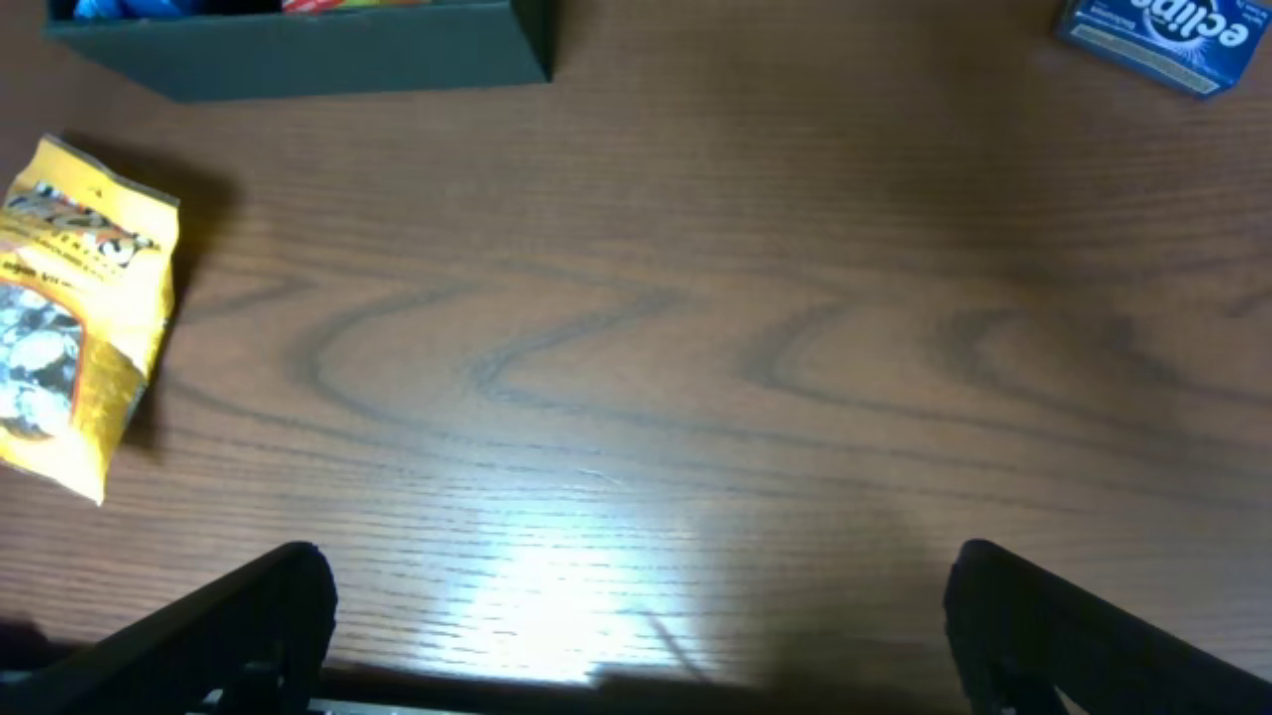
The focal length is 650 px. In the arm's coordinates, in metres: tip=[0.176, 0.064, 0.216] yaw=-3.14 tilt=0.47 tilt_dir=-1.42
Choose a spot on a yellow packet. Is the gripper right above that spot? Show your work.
Yellow packet: pixel (86, 221)
Where the gripper would land: (666, 442)
Offset right in the image ≈ -0.281 m
Offset up in the image ≈ 0.106 m
Image right, in the arm's axes = (cos(yaw), sin(yaw)) = (cos(-3.14), sin(-3.14)) = (-1.000, -0.002)
Image up, in the arm's axes = (-sin(yaw), cos(yaw)) = (0.002, -1.000)
Move = offset right × image right + offset up × image up = -0.281 × (-1.000, -0.002) + 0.106 × (0.002, -1.000) = (0.281, -0.105) m
New position = tip + move = (0.176, 0.064) + (0.281, -0.105) = (0.457, -0.041) m
Length of the move = √(0.281² + (-0.105)²) = 0.300 m
Lined up (within 0.02 m)? 0.300 ≥ 0.02, so no
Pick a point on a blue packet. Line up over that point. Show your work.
Blue packet: pixel (1185, 40)
Where the gripper would land: (666, 442)
Offset right in the image ≈ 0.229 m
Offset up in the image ≈ 0.183 m
Image right, in the arm's axes = (cos(yaw), sin(yaw)) = (cos(-3.14), sin(-3.14)) = (-1.000, -0.002)
Image up, in the arm's axes = (-sin(yaw), cos(yaw)) = (0.002, -1.000)
Move = offset right × image right + offset up × image up = 0.229 × (-1.000, -0.002) + 0.183 × (0.002, -1.000) = (-0.229, -0.183) m
New position = tip + move = (0.176, 0.064) + (-0.229, -0.183) = (-0.053, -0.119) m
Length of the move = √((-0.229)² + (-0.183)²) = 0.293 m
Lined up before moving (within 0.02 m)? 0.293 ≥ 0.02, so no
